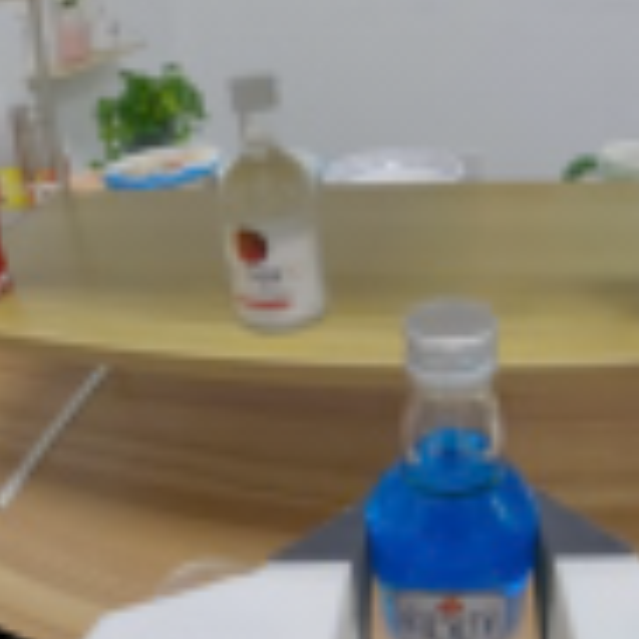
[request] Estimate the distance from the camera to the surface at (544, 17).
[A] 35.5 in
[B] 66.2 in
[C] 123.4 in
[reply] B
[request] How much depth separates the surface at (150, 186) from the surface at (87, 80)?
[A] 74.6 in
[B] 37.3 in
[reply] B
[request] Is the surface at (235, 424) at less than 35 in from the camera?
[A] No
[B] Yes
[reply] B
